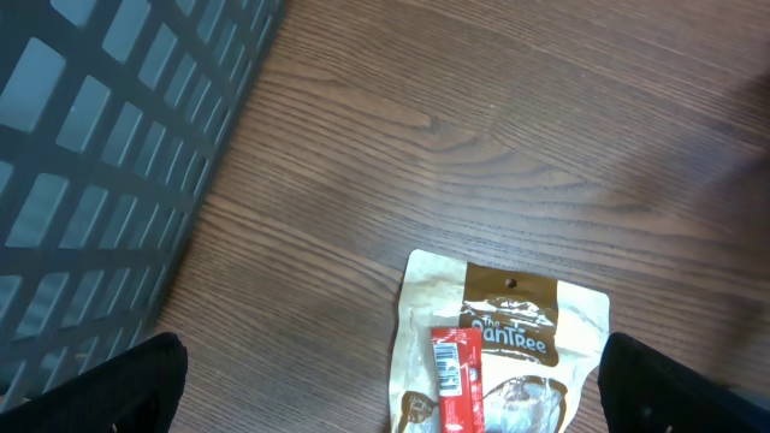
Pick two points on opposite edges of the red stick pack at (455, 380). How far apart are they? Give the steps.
Real span ≈ 2.7 cm
Opposite edges: (439, 381), (480, 380)
Span in pixels = √((480 - 439)² + (381 - 380)²) = 41 px
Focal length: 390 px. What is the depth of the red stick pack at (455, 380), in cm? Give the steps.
Distance from the camera = focal length · real span / span in pixels = 390 · 2.7 / 41 = 25.7 cm
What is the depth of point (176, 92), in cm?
19.6
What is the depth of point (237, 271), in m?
0.29
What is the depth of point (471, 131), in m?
0.31
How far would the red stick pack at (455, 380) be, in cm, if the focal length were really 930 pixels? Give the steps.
Distance from the camera = focal length · real span / span in pixels = 930 · 2.7 / 41 = 61.2 cm
